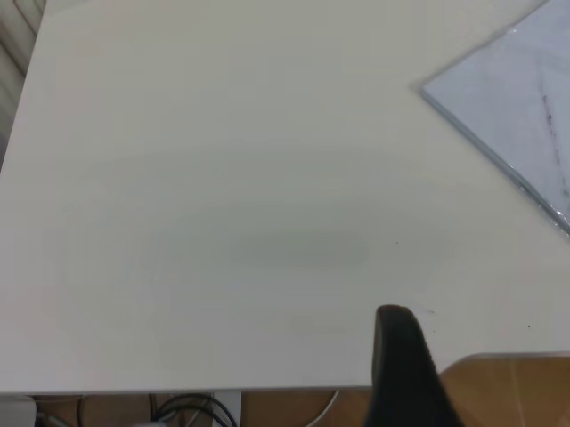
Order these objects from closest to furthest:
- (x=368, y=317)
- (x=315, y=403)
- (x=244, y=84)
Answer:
(x=368, y=317)
(x=244, y=84)
(x=315, y=403)

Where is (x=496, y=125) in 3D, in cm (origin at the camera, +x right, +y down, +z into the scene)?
(20.5, -9.4, 54.8)

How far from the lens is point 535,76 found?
0.569 meters

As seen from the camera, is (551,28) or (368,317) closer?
(368,317)

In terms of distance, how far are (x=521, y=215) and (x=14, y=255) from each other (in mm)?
478

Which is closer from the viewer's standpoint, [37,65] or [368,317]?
[368,317]

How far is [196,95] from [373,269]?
0.879 ft

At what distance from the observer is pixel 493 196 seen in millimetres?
520

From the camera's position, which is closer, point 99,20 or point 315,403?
point 99,20

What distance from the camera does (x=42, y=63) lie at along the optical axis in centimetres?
62.2

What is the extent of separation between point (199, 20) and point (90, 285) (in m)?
0.327

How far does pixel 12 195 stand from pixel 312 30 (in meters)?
0.362

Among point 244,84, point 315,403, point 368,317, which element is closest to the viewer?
point 368,317

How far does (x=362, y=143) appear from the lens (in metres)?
0.553

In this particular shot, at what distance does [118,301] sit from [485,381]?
46.06 inches

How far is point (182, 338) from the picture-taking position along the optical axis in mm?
481

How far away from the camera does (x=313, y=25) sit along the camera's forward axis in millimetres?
619

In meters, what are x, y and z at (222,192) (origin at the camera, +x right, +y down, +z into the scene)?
(-0.068, -0.027, 0.539)

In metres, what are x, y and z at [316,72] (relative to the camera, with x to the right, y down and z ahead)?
(0.028, -0.160, 0.592)

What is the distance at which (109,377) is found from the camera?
47.0 cm

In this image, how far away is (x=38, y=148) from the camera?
22.60 inches

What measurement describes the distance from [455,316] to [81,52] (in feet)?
1.611

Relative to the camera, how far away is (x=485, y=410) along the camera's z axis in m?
1.377
